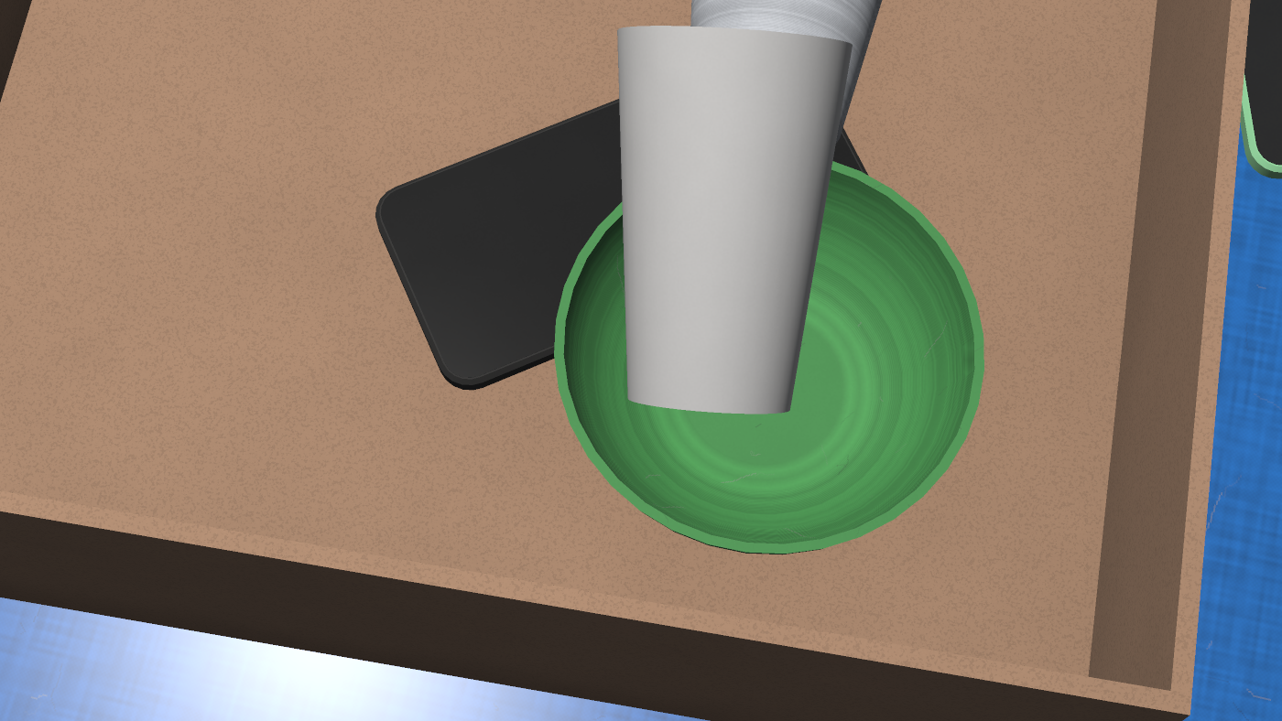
- depth reading for the cup at (722, 208): 598 millimetres.
- distance from camera to the bowl at (849, 397): 683 millimetres.
- the spot at pixel (371, 567) depth from viewpoint: 550 millimetres.
- the spot at pixel (874, 349) depth estimate: 686 millimetres.
- measured depth of the spot at pixel (887, 601): 667 millimetres.
- real distance the cup at (722, 208) to the bowl at (849, 397): 111 millimetres.
